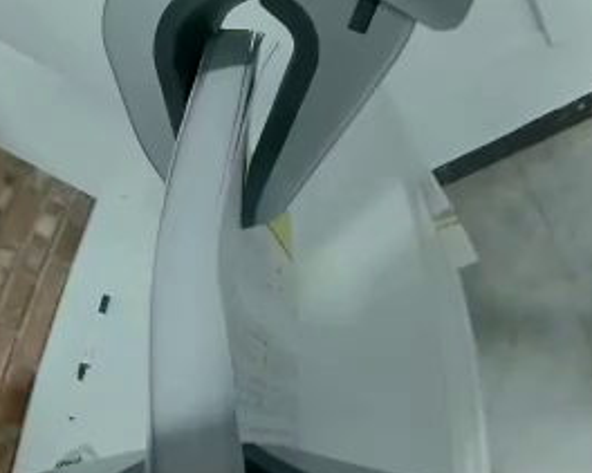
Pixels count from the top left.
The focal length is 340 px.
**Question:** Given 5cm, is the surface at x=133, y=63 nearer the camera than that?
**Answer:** No

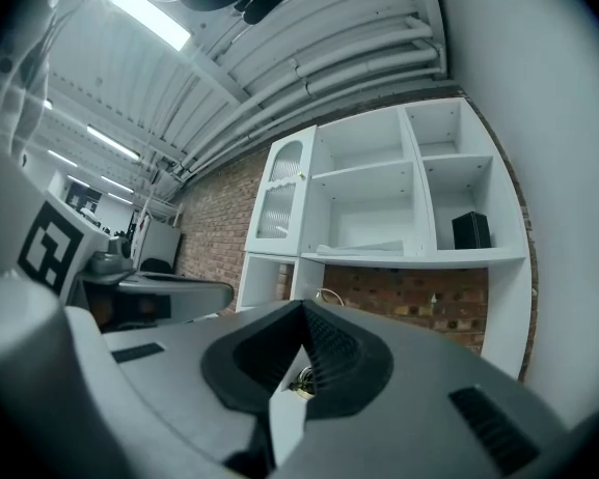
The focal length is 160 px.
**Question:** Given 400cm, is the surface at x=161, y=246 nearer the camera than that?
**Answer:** Yes

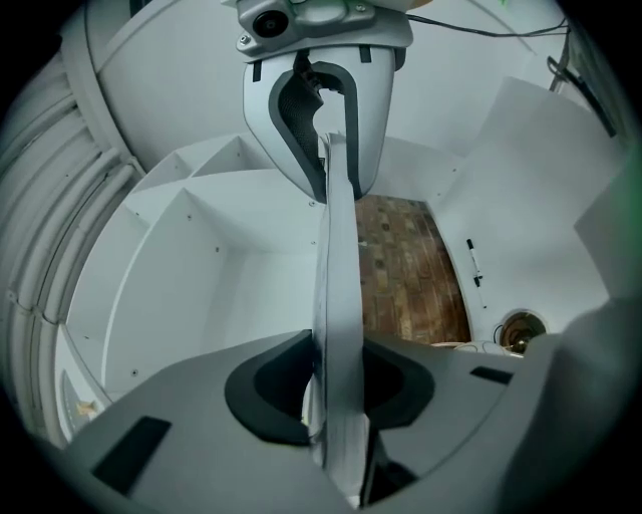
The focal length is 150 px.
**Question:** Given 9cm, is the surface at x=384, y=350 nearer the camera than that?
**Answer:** Yes

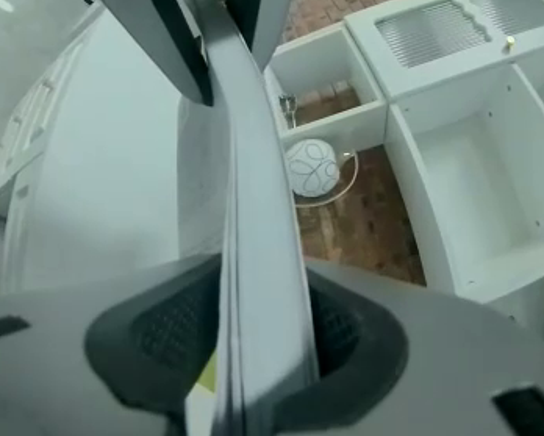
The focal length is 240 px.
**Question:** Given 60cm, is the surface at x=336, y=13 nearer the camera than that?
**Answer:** No

